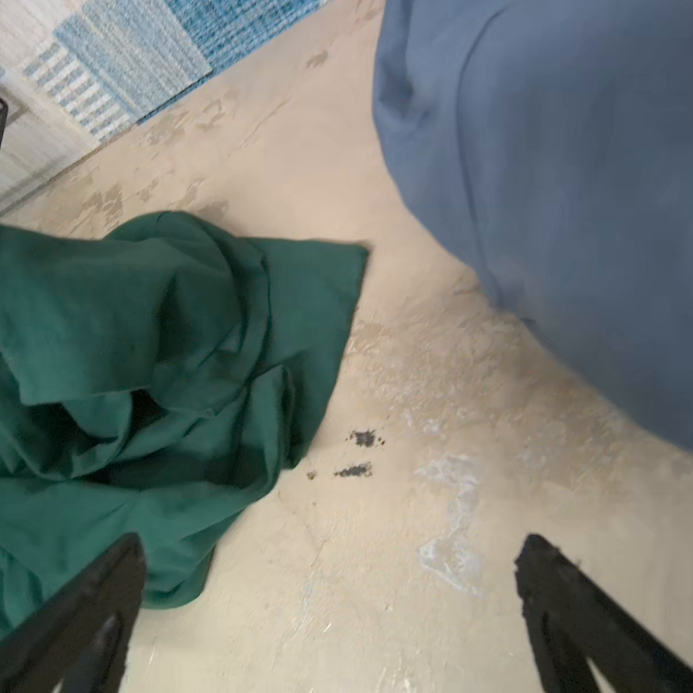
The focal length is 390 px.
To move the grey-blue t-shirt located at 654,240 farther from the middle of the picture, which way would it have to go, left or right?
A. left B. right
B

Poking the green shirt located at 114,360 so it moves away from the image's vertical centre line: left or right side?
A. left B. right
B

